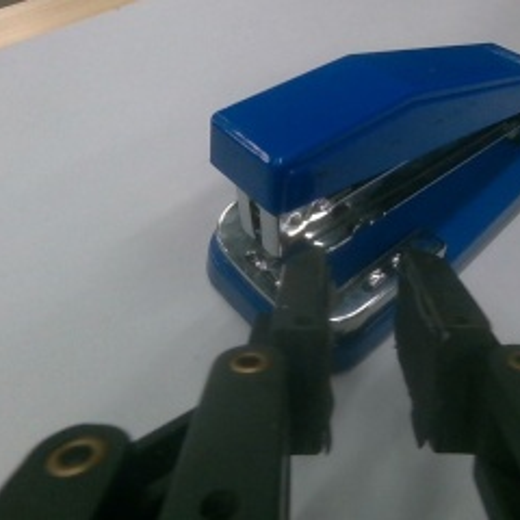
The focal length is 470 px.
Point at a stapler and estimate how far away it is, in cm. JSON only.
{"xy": [384, 157], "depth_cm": 10.8}
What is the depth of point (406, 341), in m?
0.088
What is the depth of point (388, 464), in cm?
10.9
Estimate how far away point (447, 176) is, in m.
0.140
